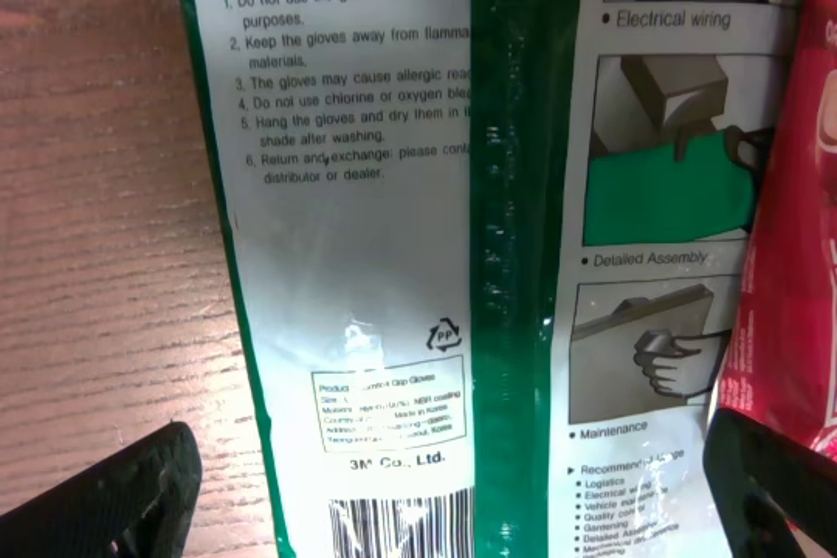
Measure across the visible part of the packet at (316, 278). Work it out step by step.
Physical span ≈ 5.0 cm
Endpoints: (231, 279), (468, 277)
Span in pixels = √((468 - 231)² + (279 - 277)²) = 237 px
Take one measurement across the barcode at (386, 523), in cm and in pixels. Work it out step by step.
Physical span ≈ 3.6 cm
Endpoints: (332, 523), (471, 523)
Span in pixels = 471 - 332 = 139 px
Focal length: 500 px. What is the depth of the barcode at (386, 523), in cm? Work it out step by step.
Depth = focal length × physical span / span in pixels = 500 × 3.6 / 139 = 12.9 cm
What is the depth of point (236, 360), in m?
0.14
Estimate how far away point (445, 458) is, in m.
0.12
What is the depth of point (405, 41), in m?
0.09
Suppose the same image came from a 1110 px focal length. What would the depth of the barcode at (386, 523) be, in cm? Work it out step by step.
Depth = focal length × physical span / span in pixels = 1110 × 3.6 / 139 = 28.7 cm
